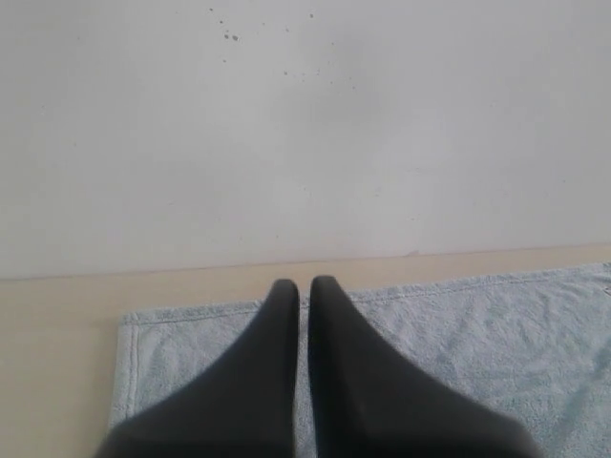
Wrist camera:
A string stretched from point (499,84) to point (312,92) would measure 266 millimetres.
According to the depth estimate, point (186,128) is 587 millimetres from the camera.
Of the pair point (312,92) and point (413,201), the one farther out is point (413,201).
